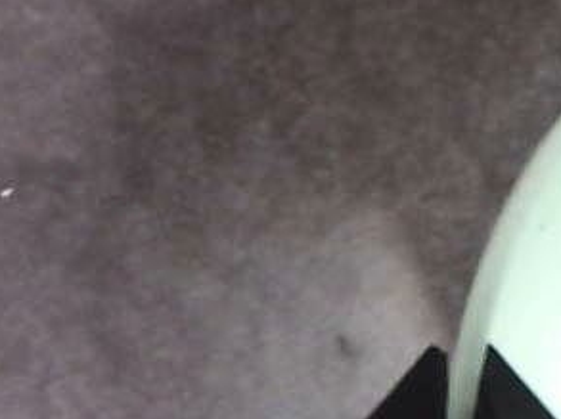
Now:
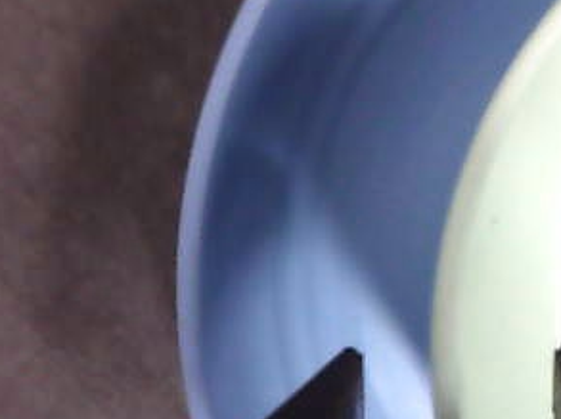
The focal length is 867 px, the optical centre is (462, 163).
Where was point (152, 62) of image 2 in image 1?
out of view
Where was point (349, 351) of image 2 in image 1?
on the gripper
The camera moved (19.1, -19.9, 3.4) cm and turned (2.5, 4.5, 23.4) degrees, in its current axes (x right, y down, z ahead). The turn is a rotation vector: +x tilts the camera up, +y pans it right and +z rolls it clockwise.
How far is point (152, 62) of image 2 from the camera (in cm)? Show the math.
In image 1: out of view, so can't triangulate
Depth ≈ 15.9 cm
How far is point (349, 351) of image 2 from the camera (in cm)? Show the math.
In image 1: it moves with the camera, so can't triangulate
Depth ≈ 12.0 cm
